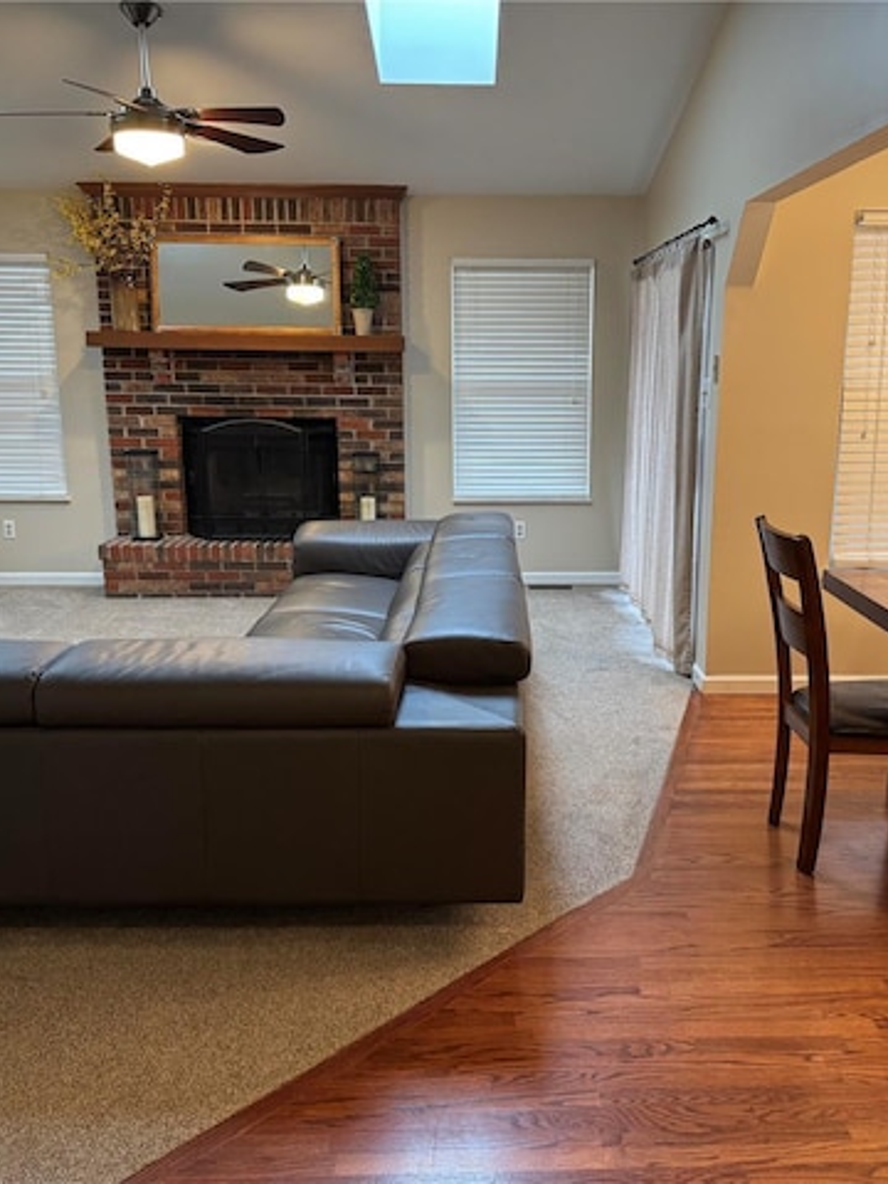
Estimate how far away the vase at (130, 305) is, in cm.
595.3
